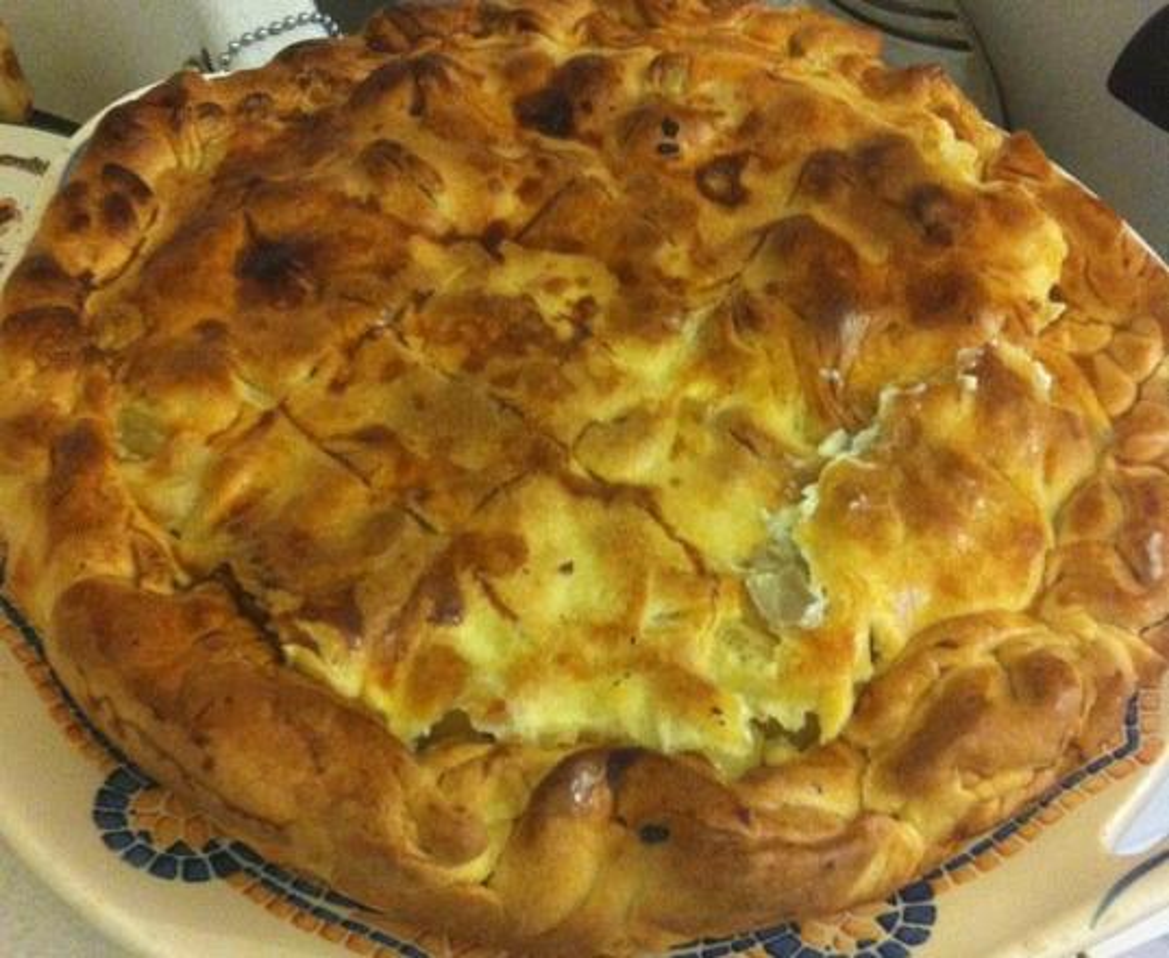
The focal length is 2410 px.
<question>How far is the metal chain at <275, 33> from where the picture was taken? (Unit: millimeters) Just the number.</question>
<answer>892</answer>
